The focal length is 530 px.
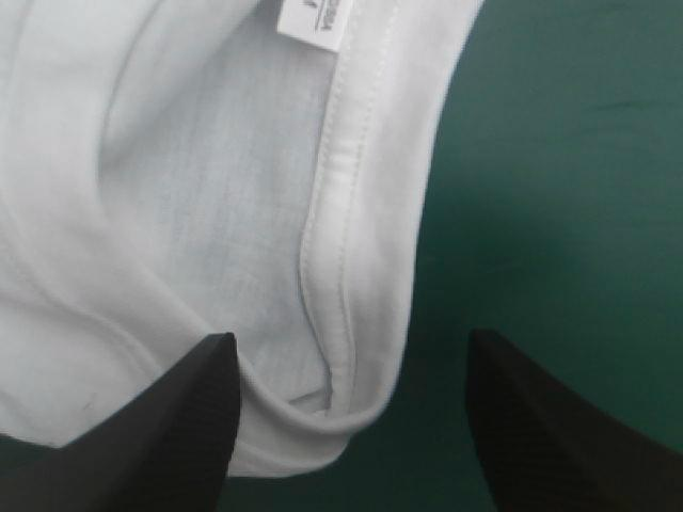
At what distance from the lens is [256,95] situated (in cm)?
11.8

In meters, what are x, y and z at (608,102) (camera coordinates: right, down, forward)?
(0.061, -0.029, 0.121)

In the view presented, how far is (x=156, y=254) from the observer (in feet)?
0.414

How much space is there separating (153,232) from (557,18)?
10.3 cm

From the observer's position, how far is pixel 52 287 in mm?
123

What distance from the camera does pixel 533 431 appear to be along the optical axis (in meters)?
0.084

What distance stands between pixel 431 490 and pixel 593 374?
2.18 inches

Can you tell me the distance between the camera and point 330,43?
11.5 cm

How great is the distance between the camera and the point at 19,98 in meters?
0.112

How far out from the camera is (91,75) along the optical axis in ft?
0.358

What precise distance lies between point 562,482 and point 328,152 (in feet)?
0.259

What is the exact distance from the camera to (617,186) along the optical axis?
0.413ft

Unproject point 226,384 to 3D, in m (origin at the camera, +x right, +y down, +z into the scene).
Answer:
(-0.024, 0.032, 0.111)

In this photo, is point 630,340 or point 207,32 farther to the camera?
point 630,340

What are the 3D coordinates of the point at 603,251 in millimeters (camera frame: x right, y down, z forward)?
(64, 5, 130)

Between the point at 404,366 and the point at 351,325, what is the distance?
0.82 inches

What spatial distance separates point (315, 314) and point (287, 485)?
0.057m

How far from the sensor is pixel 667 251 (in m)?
0.130

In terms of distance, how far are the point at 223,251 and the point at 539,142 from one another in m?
0.079
